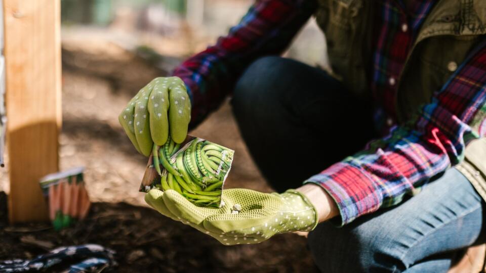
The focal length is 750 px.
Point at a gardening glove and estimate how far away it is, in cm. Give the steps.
Location: (247, 217)
Opposite edges: (145, 200), (317, 217)
Apparent size = √((317 − 145)² + (217 − 200)²) = 173 px
True size ≈ 21.1 cm
Distance from the camera = focal length × true size / apparent size = 750 × 21.1 / 173 = 91.5 cm
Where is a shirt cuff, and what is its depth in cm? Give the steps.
Location: (348, 191)
Opposite edges: (323, 171), (373, 211)
Apparent size = √((373 − 323)² + (211 − 171)²) = 64 px
True size ≈ 8.6 cm
Distance from the camera = focal length × true size / apparent size = 750 × 8.6 / 64 = 100.8 cm
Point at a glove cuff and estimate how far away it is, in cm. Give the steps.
Location: (311, 208)
Opposite edges: (297, 190), (313, 229)
Apparent size = √((313 − 297)² + (229 − 190)²) = 42 px
True size ≈ 5.4 cm
Distance from the camera = focal length × true size / apparent size = 750 × 5.4 / 42 = 96.4 cm
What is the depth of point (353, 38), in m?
1.25
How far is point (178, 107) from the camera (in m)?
0.99
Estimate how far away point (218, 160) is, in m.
0.94
